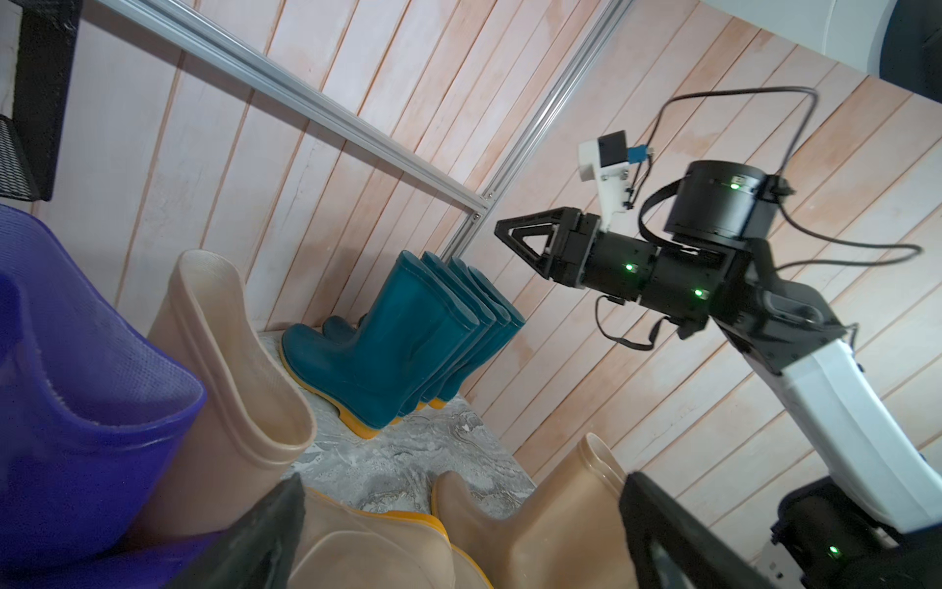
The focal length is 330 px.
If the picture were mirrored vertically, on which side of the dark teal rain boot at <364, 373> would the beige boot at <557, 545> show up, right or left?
right

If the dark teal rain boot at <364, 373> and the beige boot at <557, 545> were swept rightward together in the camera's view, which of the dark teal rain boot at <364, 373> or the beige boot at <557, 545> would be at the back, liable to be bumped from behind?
the dark teal rain boot

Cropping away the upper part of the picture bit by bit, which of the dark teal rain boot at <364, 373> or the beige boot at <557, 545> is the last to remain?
the beige boot

